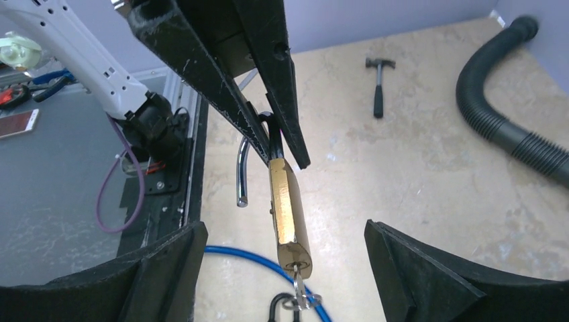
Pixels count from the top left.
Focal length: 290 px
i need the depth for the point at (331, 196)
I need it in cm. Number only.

50.2

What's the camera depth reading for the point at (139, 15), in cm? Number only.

11.2

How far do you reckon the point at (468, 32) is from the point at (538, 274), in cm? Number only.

54.6

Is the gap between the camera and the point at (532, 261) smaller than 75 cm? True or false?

true

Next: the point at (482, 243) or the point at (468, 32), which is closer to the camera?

point at (482, 243)

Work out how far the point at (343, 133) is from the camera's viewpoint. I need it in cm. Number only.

57.1

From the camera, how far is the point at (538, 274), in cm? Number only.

39.1

